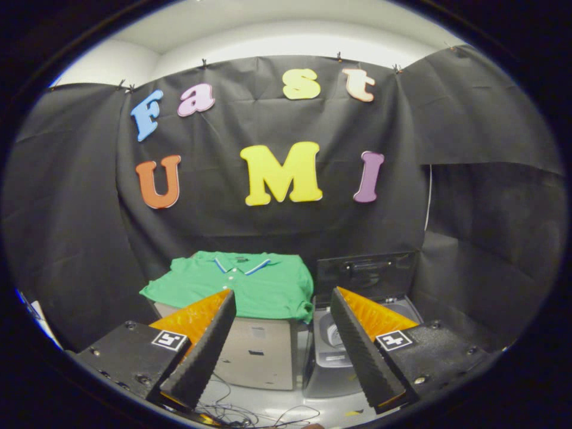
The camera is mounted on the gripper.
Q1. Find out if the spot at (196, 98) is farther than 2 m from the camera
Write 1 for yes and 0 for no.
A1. 0

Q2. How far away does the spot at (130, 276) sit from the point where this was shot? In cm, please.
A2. 84.7 cm

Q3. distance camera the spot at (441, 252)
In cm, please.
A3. 70.1 cm

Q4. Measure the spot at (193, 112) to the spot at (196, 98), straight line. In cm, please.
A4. 10.8 cm

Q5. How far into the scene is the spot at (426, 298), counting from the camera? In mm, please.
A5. 740 mm

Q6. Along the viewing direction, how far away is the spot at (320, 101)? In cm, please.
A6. 77.4 cm

